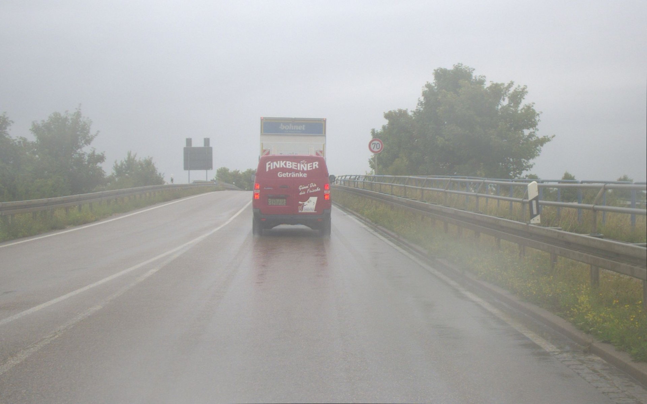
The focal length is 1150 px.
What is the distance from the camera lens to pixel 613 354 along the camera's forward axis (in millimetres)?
9400

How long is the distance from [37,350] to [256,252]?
16157 mm

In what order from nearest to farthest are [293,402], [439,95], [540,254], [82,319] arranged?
[293,402] → [82,319] → [540,254] → [439,95]

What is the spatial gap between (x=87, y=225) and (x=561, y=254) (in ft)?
65.8

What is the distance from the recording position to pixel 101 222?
107 feet

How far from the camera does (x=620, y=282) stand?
13.3m

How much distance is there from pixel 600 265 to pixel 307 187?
47.1ft

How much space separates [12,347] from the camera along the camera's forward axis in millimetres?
10082

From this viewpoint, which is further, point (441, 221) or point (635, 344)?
point (441, 221)

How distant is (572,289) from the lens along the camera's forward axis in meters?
13.0

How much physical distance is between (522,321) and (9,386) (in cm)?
691

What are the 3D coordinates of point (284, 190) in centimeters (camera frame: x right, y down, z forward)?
(-84, -16, 2610)

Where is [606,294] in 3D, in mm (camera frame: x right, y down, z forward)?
(3143, 1055, 12712)

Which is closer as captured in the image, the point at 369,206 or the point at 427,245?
the point at 427,245

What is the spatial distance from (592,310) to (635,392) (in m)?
2.42

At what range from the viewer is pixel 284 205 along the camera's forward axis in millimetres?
26142

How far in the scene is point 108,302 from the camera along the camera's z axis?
1350 cm

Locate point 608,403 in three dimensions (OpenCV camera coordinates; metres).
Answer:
(1.91, 1.36, 7.68)

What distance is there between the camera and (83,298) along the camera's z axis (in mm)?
13830

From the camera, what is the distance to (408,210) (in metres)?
33.9

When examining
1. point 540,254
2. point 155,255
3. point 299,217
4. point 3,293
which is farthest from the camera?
point 299,217

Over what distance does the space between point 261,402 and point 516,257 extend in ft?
29.3
